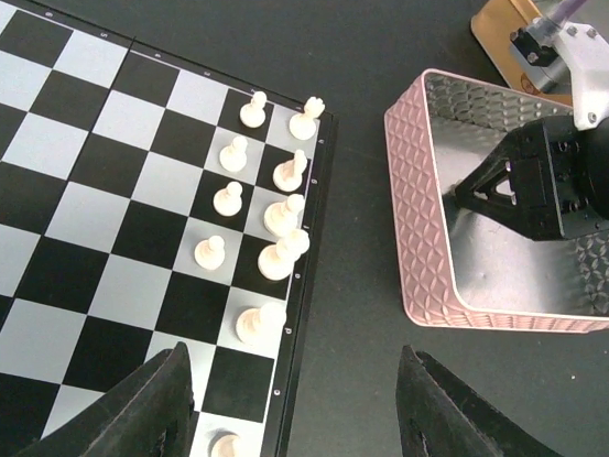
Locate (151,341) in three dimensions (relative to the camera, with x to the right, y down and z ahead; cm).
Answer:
(-7.4, 5.5, 20.6)

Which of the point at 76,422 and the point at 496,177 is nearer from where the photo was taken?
the point at 76,422

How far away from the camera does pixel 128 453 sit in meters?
0.063

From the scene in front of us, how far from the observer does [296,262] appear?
24.9cm

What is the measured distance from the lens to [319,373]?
24.8 cm

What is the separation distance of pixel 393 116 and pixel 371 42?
8.5 cm

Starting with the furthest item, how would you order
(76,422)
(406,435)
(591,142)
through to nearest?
(591,142) → (406,435) → (76,422)

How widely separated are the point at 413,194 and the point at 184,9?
209 millimetres

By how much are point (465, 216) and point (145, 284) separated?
234mm

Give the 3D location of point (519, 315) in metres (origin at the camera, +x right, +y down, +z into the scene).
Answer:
(0.125, 0.051, 0.254)

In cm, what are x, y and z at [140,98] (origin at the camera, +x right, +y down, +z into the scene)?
(-9.6, -7.6, 25.0)

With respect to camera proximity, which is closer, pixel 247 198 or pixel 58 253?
pixel 58 253

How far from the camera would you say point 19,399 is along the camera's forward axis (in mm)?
180

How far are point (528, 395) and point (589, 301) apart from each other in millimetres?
106

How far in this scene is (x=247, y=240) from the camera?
0.795 ft

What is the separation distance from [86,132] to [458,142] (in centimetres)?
27.4

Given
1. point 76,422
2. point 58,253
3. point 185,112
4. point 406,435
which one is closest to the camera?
point 76,422

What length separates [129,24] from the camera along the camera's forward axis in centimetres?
28.4

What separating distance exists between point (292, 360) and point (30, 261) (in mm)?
137

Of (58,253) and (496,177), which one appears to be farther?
(496,177)

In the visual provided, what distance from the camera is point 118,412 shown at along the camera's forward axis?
0.063m

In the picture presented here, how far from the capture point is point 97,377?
19.3 cm

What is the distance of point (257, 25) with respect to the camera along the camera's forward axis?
0.325 m
